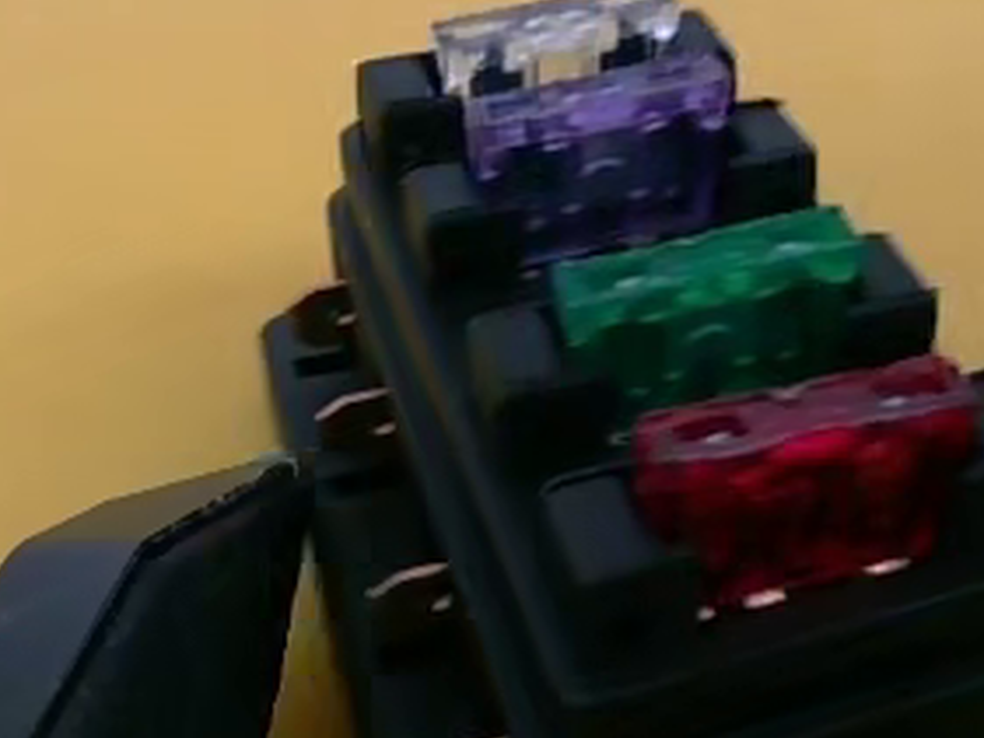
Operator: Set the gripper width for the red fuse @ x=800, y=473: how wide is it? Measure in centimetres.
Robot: 1.3 cm
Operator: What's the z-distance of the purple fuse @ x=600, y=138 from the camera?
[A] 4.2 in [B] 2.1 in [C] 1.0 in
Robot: A
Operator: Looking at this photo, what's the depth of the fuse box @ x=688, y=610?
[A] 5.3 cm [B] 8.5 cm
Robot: B
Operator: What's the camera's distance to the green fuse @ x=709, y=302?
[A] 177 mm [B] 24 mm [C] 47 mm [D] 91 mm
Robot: D
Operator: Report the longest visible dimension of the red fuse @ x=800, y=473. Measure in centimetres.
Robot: 2.1 cm
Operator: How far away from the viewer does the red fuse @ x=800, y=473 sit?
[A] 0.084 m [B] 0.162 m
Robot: A
